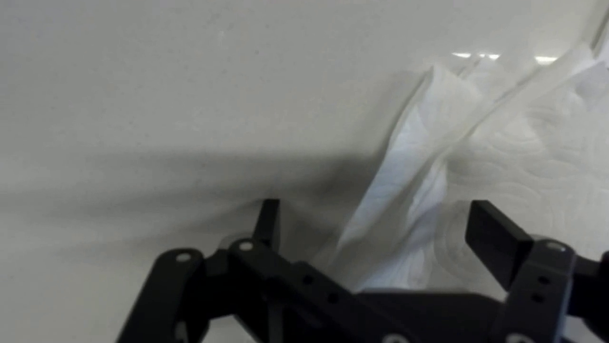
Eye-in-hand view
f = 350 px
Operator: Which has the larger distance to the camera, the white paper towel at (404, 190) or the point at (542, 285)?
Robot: white paper towel at (404, 190)
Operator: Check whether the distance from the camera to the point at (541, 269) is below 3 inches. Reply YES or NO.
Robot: NO
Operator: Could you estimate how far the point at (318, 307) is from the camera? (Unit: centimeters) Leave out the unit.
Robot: 8.1
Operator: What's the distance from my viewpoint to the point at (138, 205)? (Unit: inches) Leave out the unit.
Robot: 5.6
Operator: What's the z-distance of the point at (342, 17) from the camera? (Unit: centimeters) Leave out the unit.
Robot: 12.7
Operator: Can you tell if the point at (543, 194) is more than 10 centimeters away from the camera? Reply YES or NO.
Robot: YES
